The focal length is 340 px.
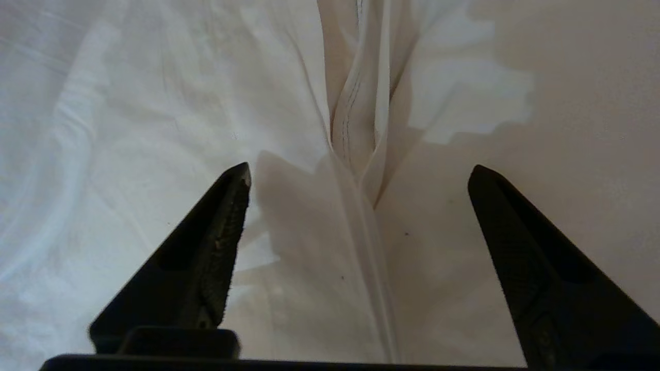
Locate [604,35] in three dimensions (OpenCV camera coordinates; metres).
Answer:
(0.097, -0.055, 0.118)

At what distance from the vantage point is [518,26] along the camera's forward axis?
124 mm

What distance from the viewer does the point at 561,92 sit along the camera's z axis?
125 millimetres

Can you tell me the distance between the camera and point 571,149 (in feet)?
0.41

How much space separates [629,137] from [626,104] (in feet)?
0.04

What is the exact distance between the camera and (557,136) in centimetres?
12.7

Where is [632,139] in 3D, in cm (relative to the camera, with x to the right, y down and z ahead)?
(10.9, -1.8, 11.9)

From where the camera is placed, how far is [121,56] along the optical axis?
0.19 meters

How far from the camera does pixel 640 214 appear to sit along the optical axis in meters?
0.12

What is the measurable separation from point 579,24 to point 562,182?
0.06 metres

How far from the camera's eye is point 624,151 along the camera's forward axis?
0.12 metres

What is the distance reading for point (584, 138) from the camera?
125mm

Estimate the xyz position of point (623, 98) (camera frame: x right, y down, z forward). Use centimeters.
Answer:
(10.5, -3.3, 11.9)

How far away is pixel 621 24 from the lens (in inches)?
4.54

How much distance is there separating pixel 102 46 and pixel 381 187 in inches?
7.86

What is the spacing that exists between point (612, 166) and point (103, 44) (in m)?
0.27
